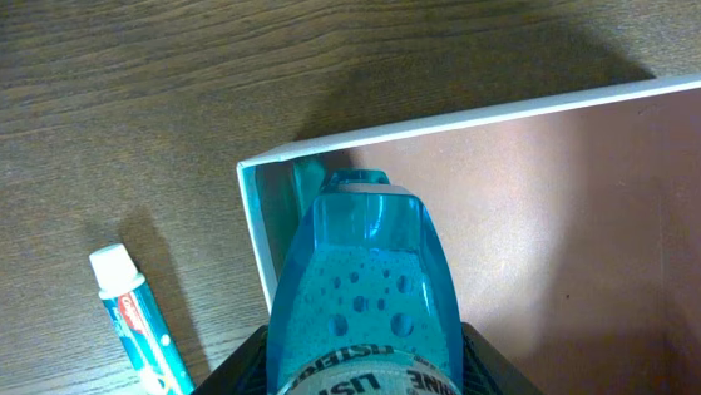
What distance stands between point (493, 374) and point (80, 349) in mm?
256

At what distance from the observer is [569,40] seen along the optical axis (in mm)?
196

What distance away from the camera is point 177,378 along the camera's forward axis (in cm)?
22.5

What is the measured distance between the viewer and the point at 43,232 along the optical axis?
0.744ft

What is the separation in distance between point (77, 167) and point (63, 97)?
3.6 centimetres

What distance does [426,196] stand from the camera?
21.6 cm

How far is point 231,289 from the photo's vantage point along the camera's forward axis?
228 mm

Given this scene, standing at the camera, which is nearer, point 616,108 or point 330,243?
point 330,243

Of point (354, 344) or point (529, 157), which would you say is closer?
point (354, 344)

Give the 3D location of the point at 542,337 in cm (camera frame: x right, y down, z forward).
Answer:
(11.0, 8.1, 22.7)

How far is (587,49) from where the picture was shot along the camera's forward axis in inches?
7.73

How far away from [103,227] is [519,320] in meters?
0.236

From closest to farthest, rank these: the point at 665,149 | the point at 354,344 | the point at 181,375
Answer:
the point at 354,344, the point at 665,149, the point at 181,375

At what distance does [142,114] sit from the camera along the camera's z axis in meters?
0.212

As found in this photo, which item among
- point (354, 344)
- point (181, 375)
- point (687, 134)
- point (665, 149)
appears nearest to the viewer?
point (354, 344)

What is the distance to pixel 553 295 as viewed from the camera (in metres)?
0.223

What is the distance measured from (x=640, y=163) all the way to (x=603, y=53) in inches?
2.40

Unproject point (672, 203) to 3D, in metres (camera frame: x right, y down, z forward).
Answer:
(0.170, 0.003, 0.205)

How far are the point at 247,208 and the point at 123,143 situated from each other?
5.10 inches

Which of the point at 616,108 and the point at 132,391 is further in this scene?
the point at 132,391

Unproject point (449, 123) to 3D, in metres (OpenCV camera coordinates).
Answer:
(0.030, -0.022, 0.122)

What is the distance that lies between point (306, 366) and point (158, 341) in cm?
18.1

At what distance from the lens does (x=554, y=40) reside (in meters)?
0.196
